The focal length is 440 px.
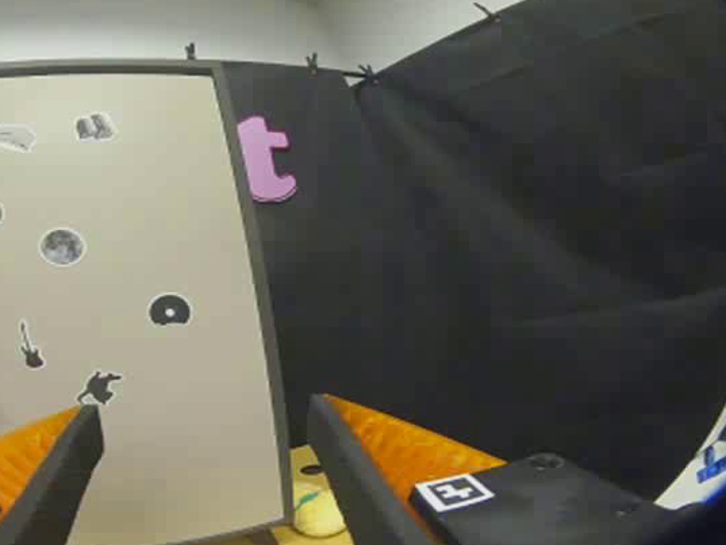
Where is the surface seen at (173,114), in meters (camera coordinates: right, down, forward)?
(-0.205, -0.211, 0.443)

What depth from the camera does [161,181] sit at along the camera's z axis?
0.42m

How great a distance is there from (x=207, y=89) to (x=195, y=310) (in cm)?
30.8

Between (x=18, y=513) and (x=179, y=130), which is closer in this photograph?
(x=18, y=513)

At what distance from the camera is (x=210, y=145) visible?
1.529 feet

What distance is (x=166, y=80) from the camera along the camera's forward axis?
443 millimetres

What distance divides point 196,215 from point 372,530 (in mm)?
424

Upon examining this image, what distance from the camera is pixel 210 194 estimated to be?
1.507ft

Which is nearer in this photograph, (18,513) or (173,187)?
(18,513)

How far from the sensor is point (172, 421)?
41.3cm

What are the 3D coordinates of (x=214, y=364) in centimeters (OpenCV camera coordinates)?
(-15.4, 11.5, 44.6)

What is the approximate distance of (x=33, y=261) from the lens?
334 millimetres

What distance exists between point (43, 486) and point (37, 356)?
1.131ft

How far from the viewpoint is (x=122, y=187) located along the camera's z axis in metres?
0.40

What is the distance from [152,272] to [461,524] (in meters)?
0.41

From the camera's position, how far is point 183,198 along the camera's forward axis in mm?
439

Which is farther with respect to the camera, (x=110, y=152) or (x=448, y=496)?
(x=110, y=152)
